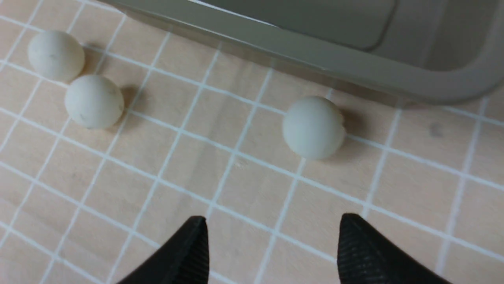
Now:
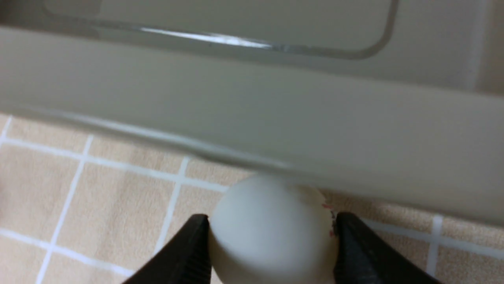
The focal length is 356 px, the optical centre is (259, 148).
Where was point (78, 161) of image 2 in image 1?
[198, 86]
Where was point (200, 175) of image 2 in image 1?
[268, 103]
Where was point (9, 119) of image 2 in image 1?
[156, 57]
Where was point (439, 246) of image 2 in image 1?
[388, 153]
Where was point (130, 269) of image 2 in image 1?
[225, 146]
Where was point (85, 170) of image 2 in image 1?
[202, 92]
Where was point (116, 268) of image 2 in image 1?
[217, 144]
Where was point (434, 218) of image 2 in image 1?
[388, 138]
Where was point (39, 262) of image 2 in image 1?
[173, 137]
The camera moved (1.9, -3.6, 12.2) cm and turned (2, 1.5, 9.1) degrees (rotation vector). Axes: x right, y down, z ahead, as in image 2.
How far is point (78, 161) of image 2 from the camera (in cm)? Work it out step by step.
In image 1: (198, 86)
Lens distortion: small
Without the rotation = (198, 86) rotated by (-2, -1.5, -9.1) degrees = (181, 110)
Shift in x = 181 - 78 = 103 px
Pixels from centre = 181 - 259 = -78 px
Depth = (focal length × move right - pixels from centre × move ahead) / shift = (356 × 1.9 - (-78) × 12.2) / 103 = (676.4 - (-951.6)) / 103 = 1628 / 103 = 15.8 cm
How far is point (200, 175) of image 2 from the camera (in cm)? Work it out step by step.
In image 1: (268, 103)
Lens distortion: small
Without the rotation = (268, 103) rotated by (-2, -1.5, -9.1) degrees = (252, 115)
Shift in y = 115 - 175 = -60 px
Pixels from centre = 115 - 148 = -33 px
Depth = (focal length × move down - pixels from centre × move ahead) / shift = (356 × (-3.6) - (-33) × 12.2) / (-60) = (-1281.6 - (-402.6)) / (-60) = -879 / (-60) = 14.7 cm
